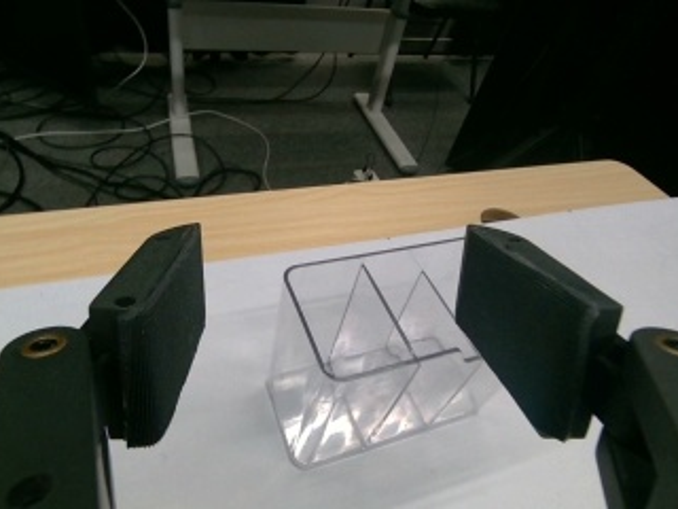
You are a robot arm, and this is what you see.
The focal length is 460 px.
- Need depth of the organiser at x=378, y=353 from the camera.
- approx. 28.4 cm
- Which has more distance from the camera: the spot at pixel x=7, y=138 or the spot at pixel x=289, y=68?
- the spot at pixel x=289, y=68
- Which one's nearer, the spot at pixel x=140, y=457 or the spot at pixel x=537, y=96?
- the spot at pixel x=140, y=457
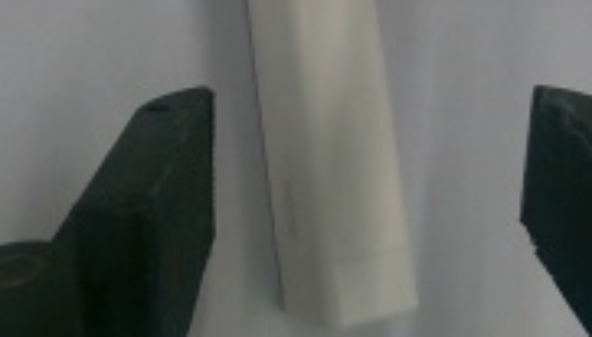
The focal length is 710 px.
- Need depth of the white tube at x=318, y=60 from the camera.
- approx. 12.2 cm
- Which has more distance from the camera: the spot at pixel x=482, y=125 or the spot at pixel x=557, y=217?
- the spot at pixel x=482, y=125
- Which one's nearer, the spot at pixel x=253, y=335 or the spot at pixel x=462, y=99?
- the spot at pixel x=253, y=335
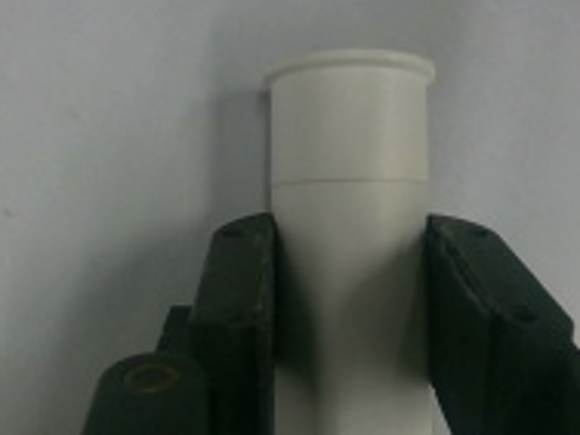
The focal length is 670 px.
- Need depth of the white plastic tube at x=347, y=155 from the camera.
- approx. 8.5 cm
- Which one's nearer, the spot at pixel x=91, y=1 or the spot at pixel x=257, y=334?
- the spot at pixel x=257, y=334
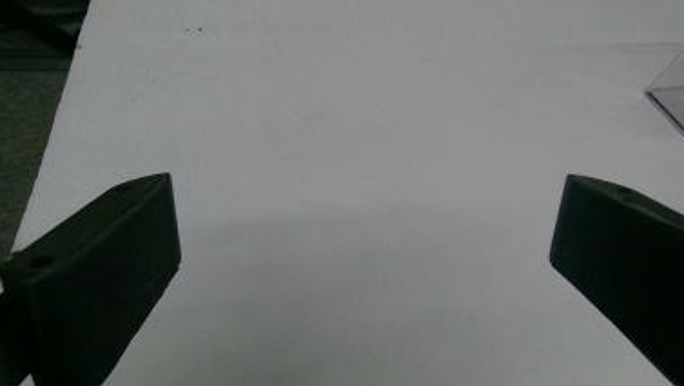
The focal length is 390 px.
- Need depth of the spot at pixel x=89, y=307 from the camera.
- approx. 6.4 cm
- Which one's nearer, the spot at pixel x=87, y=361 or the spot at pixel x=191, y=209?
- the spot at pixel x=87, y=361
